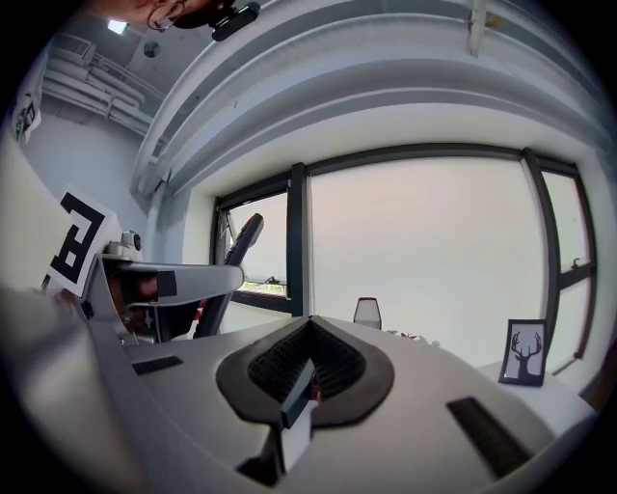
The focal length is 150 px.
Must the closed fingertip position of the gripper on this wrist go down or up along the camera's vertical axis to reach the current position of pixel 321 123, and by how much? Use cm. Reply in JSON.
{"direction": "up", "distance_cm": 62.6}

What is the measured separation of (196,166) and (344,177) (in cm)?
132.1

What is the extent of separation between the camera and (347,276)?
2.527 feet

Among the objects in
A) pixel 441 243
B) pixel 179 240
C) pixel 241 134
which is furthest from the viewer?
pixel 179 240

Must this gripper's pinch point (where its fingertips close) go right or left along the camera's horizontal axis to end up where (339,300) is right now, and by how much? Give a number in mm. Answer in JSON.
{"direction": "right", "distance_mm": 166}

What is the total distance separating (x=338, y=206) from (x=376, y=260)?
1.226ft

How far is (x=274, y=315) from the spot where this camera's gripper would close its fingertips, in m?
0.955

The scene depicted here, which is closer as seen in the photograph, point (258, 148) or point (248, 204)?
point (258, 148)

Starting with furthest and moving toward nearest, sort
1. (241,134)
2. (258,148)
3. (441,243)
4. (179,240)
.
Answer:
(179,240) > (241,134) > (258,148) > (441,243)

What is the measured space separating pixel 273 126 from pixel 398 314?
1239 millimetres

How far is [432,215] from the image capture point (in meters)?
0.622

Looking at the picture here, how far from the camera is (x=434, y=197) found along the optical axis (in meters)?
0.622

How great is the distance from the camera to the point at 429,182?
2.089 ft

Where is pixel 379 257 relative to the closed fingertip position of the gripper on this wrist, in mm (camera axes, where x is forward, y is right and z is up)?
(609, 361, -5)

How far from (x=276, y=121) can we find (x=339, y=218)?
0.699 meters

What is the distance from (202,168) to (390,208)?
4.855 ft

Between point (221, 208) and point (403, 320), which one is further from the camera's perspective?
point (221, 208)

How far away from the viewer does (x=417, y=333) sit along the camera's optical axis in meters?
0.582

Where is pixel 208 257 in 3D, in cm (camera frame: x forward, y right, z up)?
(115.3, -92.0, -10.1)

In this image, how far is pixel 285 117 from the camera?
665mm

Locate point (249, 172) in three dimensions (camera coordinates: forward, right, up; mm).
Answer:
(932, -442, 526)

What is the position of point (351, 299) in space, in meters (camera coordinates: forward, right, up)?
(0.746, 0.217, -0.290)

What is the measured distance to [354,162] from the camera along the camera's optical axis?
78.9cm

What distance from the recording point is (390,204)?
718mm

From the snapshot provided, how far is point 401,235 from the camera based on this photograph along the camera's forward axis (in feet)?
2.233

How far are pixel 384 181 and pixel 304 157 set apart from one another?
1.651 feet

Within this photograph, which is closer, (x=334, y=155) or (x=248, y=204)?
(x=334, y=155)
